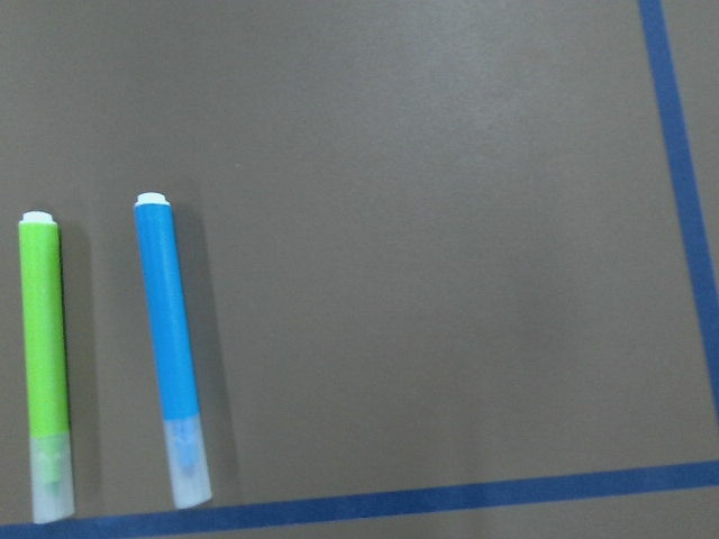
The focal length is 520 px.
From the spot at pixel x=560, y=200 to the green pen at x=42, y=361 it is twenty-two centimetres.
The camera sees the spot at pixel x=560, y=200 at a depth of twenty-one centimetres.
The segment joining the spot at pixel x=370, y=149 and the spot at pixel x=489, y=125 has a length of five centimetres.
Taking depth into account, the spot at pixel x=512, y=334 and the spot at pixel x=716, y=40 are fifteen centimetres apart.
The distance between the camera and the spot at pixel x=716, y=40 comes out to twenty-one centimetres.
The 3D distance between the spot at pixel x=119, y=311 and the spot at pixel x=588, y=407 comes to nineteen centimetres.
